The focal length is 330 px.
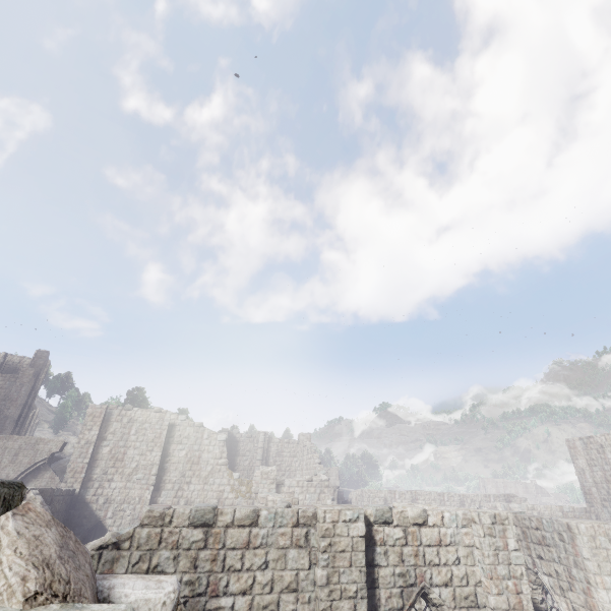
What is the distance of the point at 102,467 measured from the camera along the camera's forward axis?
995 inches

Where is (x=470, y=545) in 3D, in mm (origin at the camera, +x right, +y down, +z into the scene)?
(5042, 7380, 9719)

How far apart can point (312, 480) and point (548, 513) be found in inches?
837

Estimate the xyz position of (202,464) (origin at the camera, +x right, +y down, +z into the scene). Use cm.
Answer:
(-837, 1314, 2670)

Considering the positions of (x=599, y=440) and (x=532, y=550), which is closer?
(x=532, y=550)

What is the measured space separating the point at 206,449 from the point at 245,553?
20592 mm

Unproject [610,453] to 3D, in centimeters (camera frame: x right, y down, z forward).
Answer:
(2747, 1350, 2842)

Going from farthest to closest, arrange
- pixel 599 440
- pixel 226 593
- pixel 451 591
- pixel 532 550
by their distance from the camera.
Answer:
pixel 599 440
pixel 532 550
pixel 451 591
pixel 226 593

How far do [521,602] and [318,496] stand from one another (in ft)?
67.2

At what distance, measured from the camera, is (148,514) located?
8.55 metres

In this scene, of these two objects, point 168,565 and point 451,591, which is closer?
point 168,565

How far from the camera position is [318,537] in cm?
889

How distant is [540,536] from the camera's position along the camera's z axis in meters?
12.2

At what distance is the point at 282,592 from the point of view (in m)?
8.35

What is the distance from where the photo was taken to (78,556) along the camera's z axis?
1.55 metres

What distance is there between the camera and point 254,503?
26.1 meters

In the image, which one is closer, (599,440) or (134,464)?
(134,464)

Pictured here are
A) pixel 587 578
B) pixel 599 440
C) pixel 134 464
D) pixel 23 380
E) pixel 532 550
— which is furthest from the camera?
pixel 23 380

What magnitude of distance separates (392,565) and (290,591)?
2968 millimetres

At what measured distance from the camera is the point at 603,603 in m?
9.38

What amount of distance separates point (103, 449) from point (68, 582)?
99.8 feet

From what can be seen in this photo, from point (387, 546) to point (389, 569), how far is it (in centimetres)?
54

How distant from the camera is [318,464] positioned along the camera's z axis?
30.7 metres
